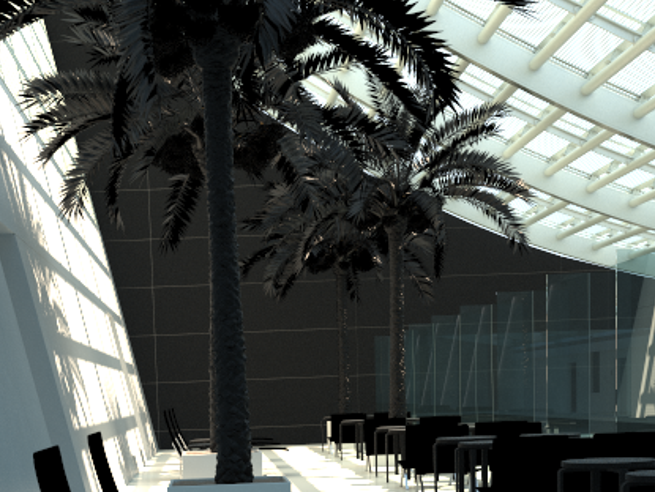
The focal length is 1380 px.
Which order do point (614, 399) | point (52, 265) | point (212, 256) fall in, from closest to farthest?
point (212, 256) < point (614, 399) < point (52, 265)

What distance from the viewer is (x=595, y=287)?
1678cm

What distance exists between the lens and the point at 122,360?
101 ft

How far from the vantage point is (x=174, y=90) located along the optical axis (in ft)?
54.8

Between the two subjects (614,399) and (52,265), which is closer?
(614,399)

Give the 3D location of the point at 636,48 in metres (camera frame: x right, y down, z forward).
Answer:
(4.42, -2.72, 21.49)

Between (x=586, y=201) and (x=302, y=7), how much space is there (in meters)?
19.6

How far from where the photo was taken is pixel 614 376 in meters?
15.9

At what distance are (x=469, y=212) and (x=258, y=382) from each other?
686 cm

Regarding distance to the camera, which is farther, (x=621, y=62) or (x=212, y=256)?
(x=621, y=62)

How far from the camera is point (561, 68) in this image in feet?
80.2

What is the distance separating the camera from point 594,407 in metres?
16.7

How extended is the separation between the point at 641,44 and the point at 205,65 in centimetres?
1103

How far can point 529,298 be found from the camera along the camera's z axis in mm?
19881

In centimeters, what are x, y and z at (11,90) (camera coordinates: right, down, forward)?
(-452, -218, 2038)

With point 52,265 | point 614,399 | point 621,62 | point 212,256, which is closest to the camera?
point 212,256

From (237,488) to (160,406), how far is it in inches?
994

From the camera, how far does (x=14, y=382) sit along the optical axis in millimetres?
11890

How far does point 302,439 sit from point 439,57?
83.4 ft

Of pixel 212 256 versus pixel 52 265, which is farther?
pixel 52 265

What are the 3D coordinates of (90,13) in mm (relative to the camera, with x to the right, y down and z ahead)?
(-2808, -2671, 17082)

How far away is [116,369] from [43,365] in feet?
38.3

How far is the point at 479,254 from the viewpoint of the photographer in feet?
121
